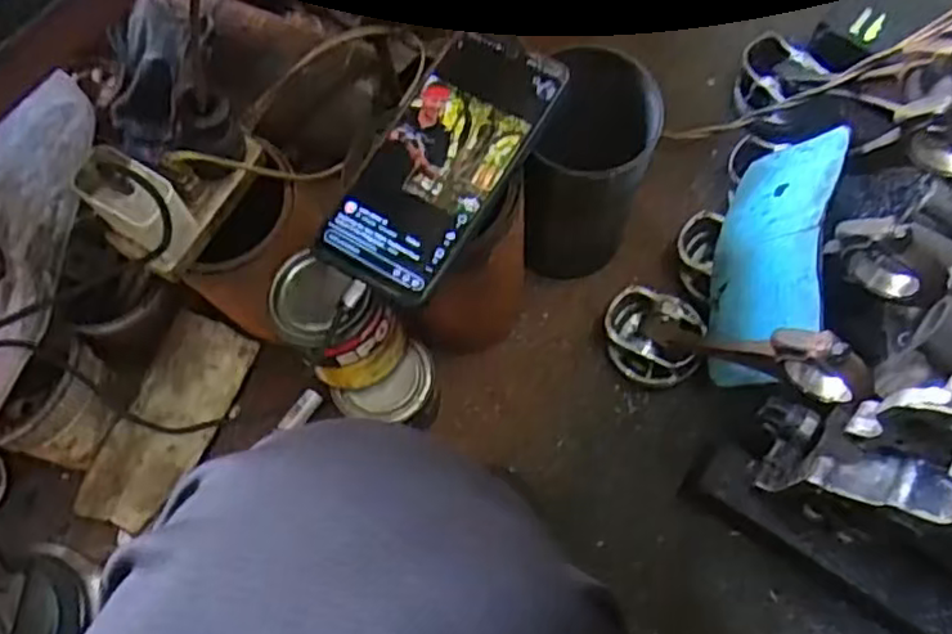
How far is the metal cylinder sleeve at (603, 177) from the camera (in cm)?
58.1
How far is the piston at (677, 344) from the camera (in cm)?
54.7
